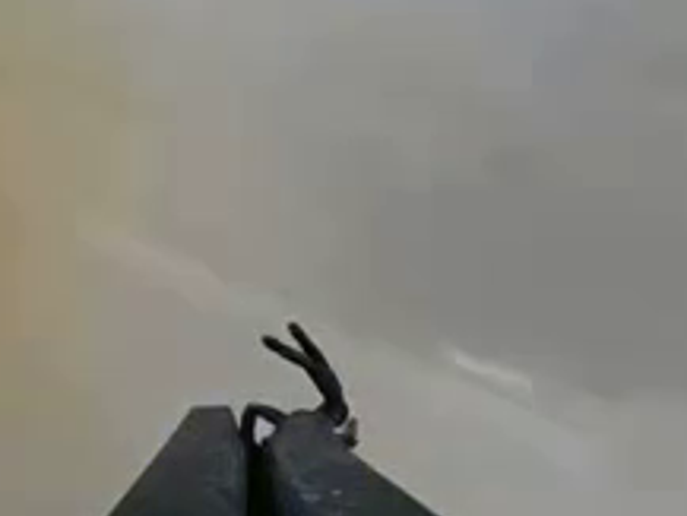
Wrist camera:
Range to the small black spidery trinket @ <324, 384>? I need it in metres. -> around 0.200 metres
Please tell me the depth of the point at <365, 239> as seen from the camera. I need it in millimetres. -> around 197 millimetres
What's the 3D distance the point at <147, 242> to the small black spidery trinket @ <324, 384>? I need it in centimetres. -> around 4.5 centimetres
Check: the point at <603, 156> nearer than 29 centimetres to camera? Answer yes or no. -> yes
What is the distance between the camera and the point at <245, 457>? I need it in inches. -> around 3.7 inches
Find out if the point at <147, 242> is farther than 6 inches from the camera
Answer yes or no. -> yes
